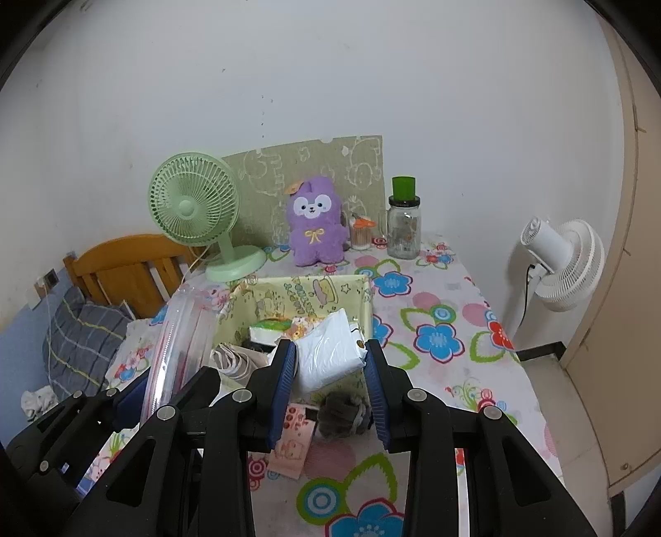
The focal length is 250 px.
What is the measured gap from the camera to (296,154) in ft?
1.94

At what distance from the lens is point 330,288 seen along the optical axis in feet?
1.20

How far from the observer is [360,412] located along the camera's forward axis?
0.24 metres

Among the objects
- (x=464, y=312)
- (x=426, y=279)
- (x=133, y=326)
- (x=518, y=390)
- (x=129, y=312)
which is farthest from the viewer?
(x=129, y=312)

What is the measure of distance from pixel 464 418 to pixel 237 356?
102 millimetres

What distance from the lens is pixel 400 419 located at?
70mm

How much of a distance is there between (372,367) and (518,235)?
83.7cm

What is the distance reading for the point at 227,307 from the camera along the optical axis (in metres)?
0.33

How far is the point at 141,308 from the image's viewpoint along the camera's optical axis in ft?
2.88

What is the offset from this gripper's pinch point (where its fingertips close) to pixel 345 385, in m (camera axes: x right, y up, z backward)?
(0.017, -0.074, -0.130)

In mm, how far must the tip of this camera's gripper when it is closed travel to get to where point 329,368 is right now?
19

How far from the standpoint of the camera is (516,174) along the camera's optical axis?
54.6 centimetres

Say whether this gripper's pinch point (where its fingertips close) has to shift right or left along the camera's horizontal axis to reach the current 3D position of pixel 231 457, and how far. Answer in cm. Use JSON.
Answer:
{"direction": "left", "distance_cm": 2.6}

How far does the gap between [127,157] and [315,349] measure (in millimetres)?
911

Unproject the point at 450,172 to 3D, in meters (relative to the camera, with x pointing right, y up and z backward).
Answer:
(0.328, 0.296, -0.582)

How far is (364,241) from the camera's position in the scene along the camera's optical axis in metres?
0.63

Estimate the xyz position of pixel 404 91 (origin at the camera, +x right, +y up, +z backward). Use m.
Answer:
(0.188, 0.473, -0.475)

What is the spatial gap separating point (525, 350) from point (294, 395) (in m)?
1.35

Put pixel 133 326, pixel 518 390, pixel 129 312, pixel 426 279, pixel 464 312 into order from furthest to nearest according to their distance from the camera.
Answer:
pixel 129 312 > pixel 133 326 > pixel 426 279 > pixel 464 312 > pixel 518 390

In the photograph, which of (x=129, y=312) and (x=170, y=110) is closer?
(x=170, y=110)

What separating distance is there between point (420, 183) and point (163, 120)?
2.501 ft

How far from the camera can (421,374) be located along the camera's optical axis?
0.31 m

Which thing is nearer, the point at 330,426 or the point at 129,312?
the point at 330,426

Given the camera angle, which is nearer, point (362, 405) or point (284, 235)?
point (362, 405)

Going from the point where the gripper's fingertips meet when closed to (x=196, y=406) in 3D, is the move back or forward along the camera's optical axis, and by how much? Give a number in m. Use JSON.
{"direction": "back", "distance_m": 0.039}

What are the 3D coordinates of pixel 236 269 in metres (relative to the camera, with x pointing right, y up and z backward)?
(-0.225, 0.033, -0.596)

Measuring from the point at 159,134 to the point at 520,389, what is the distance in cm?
100.9
